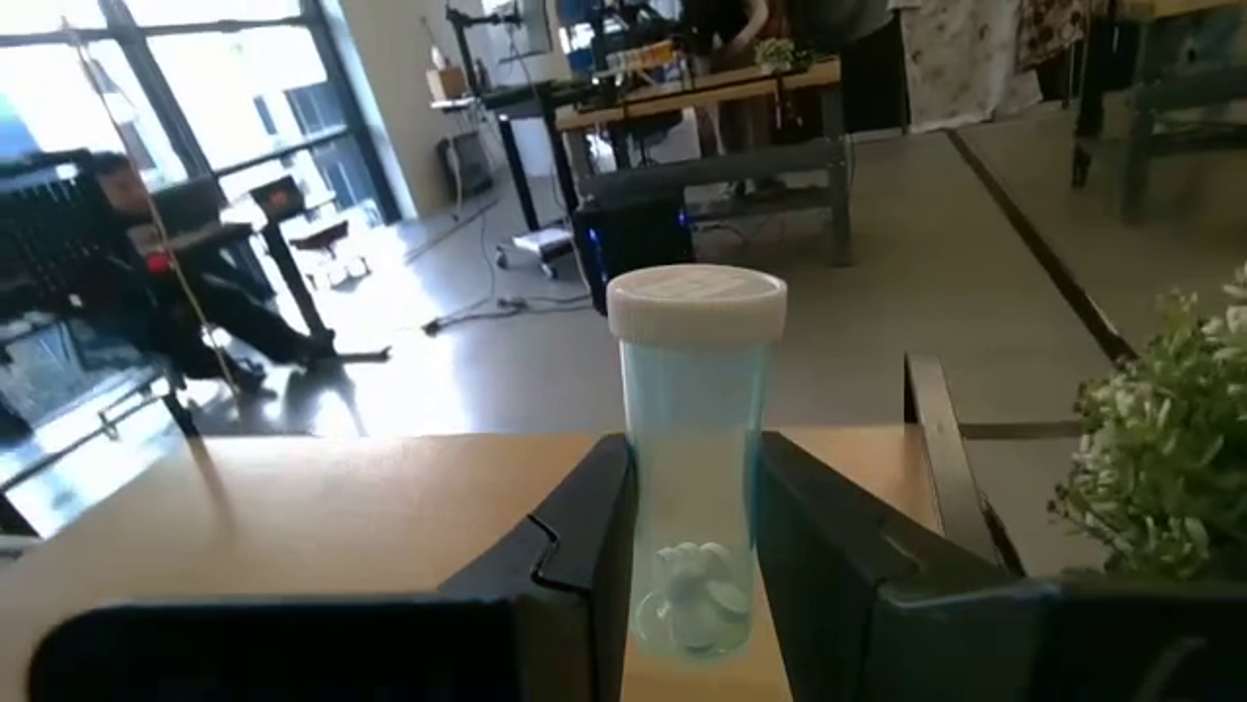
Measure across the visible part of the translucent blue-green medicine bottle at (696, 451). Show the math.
Physical size ≈ 6.6 cm
Edges: (696, 264), (696, 660)
Size in the image = 660 − 264 = 396 px
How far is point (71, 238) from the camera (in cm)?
187.1
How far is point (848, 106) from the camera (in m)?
4.620
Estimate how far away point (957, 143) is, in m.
4.307
